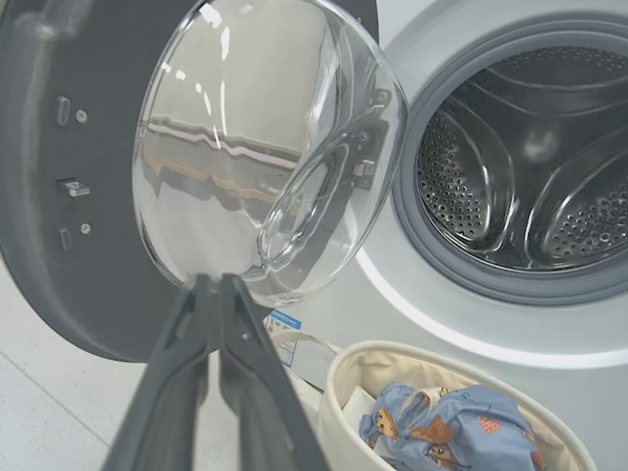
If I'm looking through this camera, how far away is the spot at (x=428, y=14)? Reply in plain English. The camera sees the spot at (x=428, y=14) at a depth of 54 cm.
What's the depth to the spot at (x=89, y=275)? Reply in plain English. The z-distance from the camera to the spot at (x=89, y=275) is 29 cm.
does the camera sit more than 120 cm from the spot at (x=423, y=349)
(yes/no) No
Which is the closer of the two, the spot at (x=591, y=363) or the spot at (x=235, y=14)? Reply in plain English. Comparing the spot at (x=591, y=363) and the spot at (x=235, y=14), the smaller distance from the camera belongs to the spot at (x=235, y=14).
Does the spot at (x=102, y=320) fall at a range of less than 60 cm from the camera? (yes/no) Yes
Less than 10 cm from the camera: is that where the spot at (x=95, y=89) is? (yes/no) No
